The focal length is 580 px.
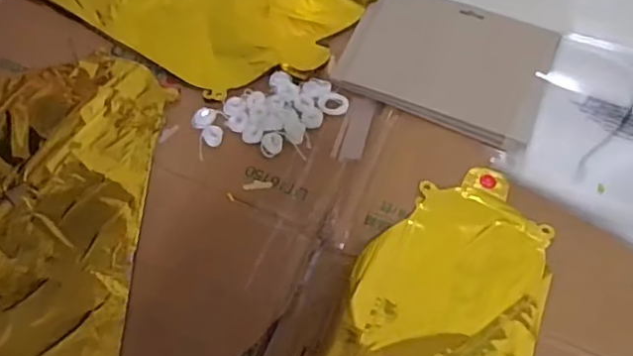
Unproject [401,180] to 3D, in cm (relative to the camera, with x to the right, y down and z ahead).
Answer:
(7.8, 0.3, 56.4)

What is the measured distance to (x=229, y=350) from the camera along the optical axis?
0.47 metres

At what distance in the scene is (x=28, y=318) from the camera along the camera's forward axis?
461 mm

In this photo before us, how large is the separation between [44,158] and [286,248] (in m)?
0.25

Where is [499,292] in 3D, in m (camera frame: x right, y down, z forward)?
(0.153, 0.097, 0.510)

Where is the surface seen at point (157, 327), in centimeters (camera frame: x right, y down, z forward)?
(-13.4, 12.5, 47.0)

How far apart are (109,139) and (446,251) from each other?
1.104 feet

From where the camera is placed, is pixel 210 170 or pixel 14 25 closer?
pixel 210 170

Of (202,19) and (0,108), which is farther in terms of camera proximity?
(202,19)

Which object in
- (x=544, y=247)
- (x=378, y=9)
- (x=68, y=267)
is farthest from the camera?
(x=378, y=9)

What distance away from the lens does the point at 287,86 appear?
1.986ft

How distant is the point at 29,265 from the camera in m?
0.48

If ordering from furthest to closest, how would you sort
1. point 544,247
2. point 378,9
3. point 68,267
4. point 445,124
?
point 378,9
point 445,124
point 544,247
point 68,267

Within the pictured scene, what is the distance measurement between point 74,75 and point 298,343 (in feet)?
1.20

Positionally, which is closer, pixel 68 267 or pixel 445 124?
pixel 68 267

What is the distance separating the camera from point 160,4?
672mm

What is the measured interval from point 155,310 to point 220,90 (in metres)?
0.24

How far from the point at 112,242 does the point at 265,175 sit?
15.6cm

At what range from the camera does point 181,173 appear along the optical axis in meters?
0.55

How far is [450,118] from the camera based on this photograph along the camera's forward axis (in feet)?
1.98

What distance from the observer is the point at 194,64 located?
61.8 centimetres

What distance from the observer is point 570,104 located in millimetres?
622

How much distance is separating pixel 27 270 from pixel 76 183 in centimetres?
9.1
